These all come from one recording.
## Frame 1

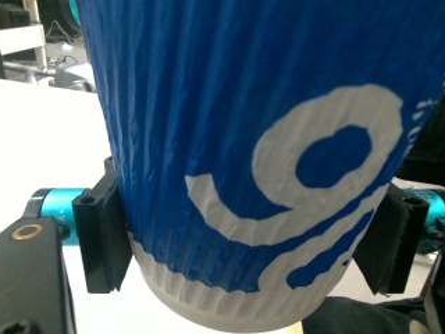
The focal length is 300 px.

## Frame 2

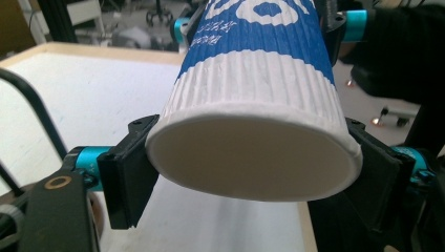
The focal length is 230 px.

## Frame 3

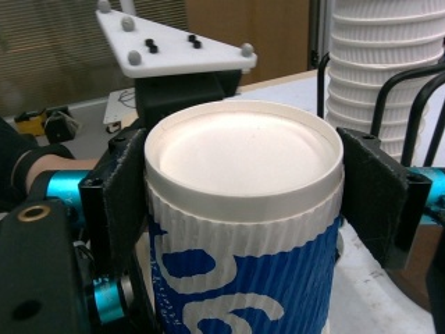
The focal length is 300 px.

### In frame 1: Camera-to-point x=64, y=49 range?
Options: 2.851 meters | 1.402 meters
2.851 meters

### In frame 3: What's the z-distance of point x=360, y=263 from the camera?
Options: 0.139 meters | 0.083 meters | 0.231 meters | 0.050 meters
0.231 meters

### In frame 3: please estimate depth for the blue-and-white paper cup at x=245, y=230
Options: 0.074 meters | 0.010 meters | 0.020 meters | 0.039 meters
0.074 meters

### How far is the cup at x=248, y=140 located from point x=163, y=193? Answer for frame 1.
0.022 meters.

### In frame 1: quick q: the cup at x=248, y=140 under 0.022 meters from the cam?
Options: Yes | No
No

